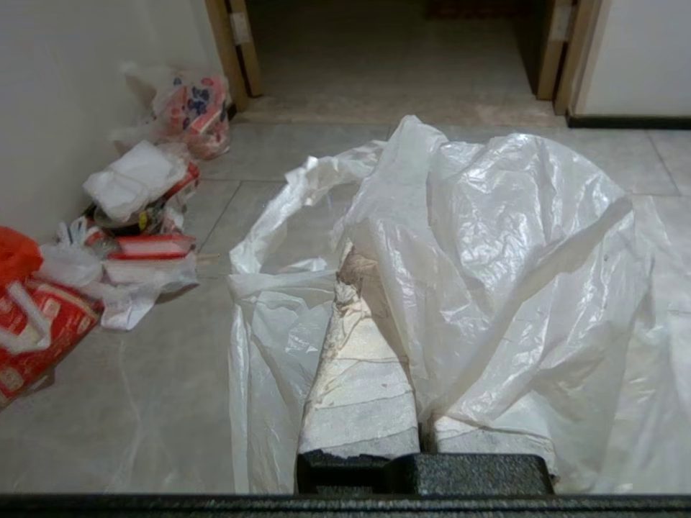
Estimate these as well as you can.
- How far does the spot at pixel (x=575, y=129) lie from the point of view of this shot in meters?
- 1.46 meters
- Tell which is farther away: the spot at pixel (x=233, y=215) or the spot at pixel (x=378, y=68).
- the spot at pixel (x=378, y=68)
- How much farther away does the spot at pixel (x=281, y=55) sit than the spot at pixel (x=519, y=91) in meters?
- 0.50 meters
- If I'm looking through this camera, how far away is the spot at pixel (x=262, y=185) in meters?
- 1.39 meters
- What distance separates the spot at pixel (x=466, y=53) from the camera in meters?
- 2.03 meters
